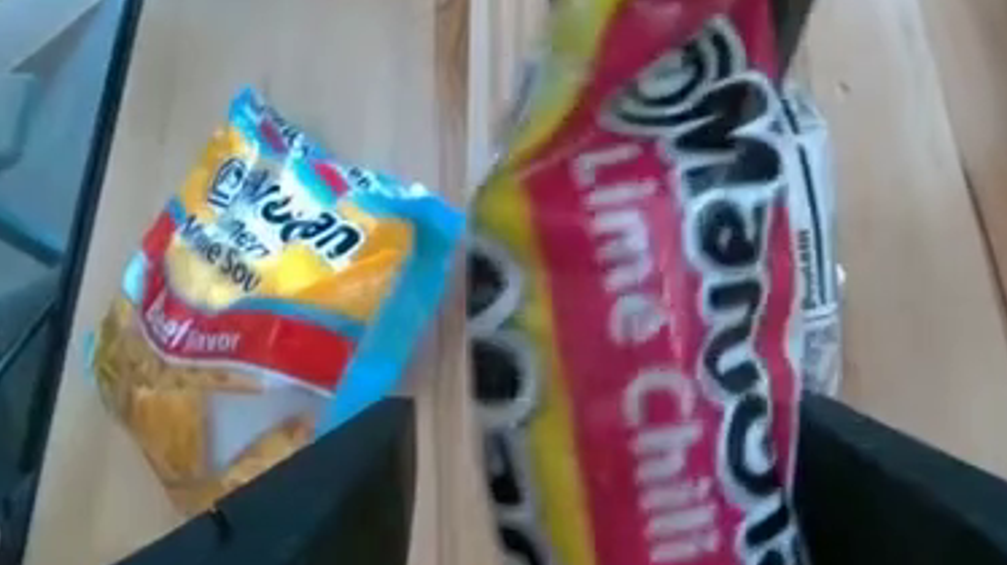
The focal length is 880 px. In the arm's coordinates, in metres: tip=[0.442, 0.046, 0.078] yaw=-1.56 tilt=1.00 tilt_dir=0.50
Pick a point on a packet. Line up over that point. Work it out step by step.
Packet: pixel (685, 337)
Where the gripper would land: (835, 542)
Offset right in the picture ≈ 0.021 m (as if seen from straight overhead; perspective puts the point's pixel left of the landing spot)
Offset up in the picture ≈ 0.000 m
Picture right, in the arm's axes = (cos(yaw), sin(yaw)) = (cos(-1.56), sin(-1.56)) = (0.011, -1.000)
Picture up, in the arm's axes = (-sin(yaw), cos(yaw)) = (1.000, 0.011)
Move = offset right × picture right + offset up × picture up = 0.021 × (0.011, -1.000) + 0.000 × (1.000, 0.011) = (0.000, -0.021) m
Target = tip + move = (0.442, 0.046) + (0.000, -0.021) = (0.442, 0.025) m
Distance to move = √(0.000² + (-0.021)²) = 0.021 m
Lined up before moving (within 0.02 m)? 0.021 ≥ 0.02, so no
